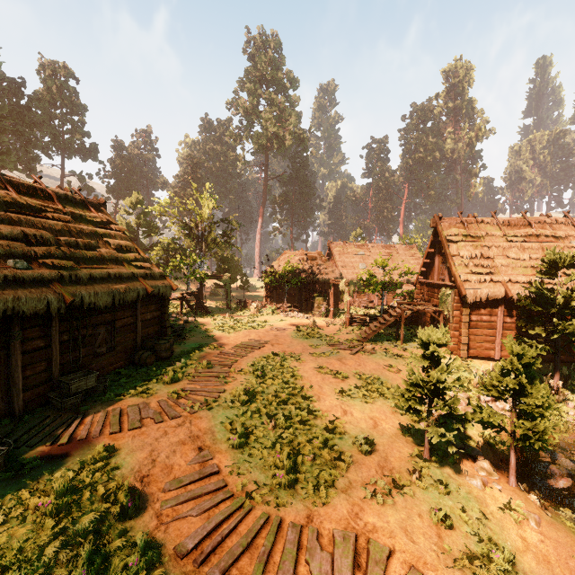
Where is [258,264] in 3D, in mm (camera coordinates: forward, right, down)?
(67312, -6836, -5364)

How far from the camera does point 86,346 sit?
10617 millimetres

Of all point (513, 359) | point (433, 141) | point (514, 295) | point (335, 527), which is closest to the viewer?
point (335, 527)

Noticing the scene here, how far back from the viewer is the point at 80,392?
364 inches

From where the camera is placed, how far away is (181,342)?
662 inches

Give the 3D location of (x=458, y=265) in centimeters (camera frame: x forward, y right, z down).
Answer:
(1583, 942, -121)

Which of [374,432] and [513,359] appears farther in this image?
[374,432]

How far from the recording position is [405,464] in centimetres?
773

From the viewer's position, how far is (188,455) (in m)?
7.25

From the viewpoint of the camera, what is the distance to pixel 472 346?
1516 cm

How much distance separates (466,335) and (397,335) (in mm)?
4198

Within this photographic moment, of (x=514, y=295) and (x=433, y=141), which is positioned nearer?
(x=514, y=295)

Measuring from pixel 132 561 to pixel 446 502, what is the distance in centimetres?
643

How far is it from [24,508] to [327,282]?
28.6 m

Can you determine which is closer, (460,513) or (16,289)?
(460,513)

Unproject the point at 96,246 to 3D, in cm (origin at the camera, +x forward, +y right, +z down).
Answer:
(1262, -838, -180)

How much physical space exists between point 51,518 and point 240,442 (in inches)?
157

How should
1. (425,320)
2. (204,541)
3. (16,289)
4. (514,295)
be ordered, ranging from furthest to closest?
1. (425,320)
2. (514,295)
3. (16,289)
4. (204,541)

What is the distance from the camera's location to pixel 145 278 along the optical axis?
13.8m

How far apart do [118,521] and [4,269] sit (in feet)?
24.4

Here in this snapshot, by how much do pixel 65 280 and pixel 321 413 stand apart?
9.72 m

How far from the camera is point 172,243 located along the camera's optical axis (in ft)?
117

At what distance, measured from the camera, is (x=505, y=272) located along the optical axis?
15.3 m
